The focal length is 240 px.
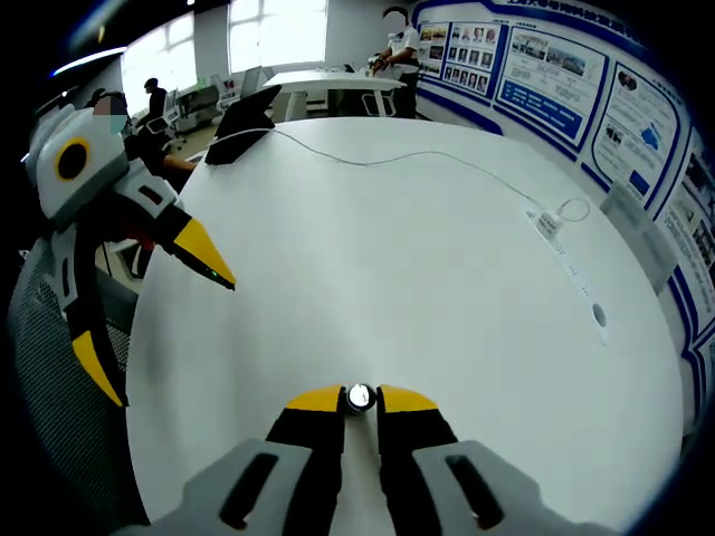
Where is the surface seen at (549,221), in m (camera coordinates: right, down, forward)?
(0.294, -0.085, 0.277)

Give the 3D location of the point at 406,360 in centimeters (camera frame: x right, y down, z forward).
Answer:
(3.5, 6.7, 17.6)

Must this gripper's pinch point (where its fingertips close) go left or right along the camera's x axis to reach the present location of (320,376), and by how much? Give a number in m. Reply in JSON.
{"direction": "left", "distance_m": 0.035}

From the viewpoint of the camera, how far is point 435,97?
2672 millimetres

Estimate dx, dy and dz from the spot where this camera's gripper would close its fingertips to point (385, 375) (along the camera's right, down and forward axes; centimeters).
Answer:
(1.4, 1.4, 4.2)

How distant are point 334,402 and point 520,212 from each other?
16.02 inches

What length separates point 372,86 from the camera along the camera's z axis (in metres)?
1.468

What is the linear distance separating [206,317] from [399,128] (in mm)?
580

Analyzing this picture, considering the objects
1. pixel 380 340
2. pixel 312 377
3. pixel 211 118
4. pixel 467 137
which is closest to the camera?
pixel 312 377

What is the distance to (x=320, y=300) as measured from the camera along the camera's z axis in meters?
0.203

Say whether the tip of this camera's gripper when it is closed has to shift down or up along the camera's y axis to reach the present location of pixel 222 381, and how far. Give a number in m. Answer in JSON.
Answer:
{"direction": "down", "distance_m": 0.022}

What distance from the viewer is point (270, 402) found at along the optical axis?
14.7 cm

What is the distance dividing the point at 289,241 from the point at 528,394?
287 mm

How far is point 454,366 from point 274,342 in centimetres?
14.8

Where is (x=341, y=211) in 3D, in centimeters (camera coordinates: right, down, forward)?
(-2.5, -7.8, 27.9)

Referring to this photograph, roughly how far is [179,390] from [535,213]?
0.557m

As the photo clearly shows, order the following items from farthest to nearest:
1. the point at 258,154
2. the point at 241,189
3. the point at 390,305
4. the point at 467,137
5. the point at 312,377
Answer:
1. the point at 467,137
2. the point at 258,154
3. the point at 241,189
4. the point at 390,305
5. the point at 312,377

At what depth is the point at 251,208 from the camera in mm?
278

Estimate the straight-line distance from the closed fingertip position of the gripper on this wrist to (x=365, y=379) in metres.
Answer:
0.042

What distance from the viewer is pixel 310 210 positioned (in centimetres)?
27.8

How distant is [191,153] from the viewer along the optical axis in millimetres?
2141

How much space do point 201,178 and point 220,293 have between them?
0.945ft

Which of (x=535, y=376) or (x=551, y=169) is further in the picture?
(x=551, y=169)

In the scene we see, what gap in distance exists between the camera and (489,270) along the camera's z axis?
9.45 inches

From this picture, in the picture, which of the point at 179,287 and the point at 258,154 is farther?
the point at 258,154

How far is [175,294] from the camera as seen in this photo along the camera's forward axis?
191 millimetres
